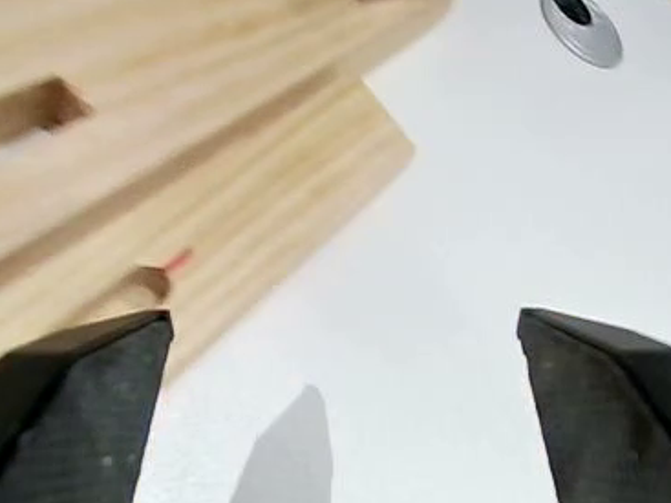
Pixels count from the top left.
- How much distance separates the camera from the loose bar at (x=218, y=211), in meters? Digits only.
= 0.141
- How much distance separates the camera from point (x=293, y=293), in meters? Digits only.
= 0.163
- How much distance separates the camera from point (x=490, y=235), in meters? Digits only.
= 0.209
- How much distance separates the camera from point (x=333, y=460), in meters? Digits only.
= 0.145
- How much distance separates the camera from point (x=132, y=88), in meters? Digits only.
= 0.143
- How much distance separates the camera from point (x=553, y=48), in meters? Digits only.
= 0.291
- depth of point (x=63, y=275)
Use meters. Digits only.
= 0.118
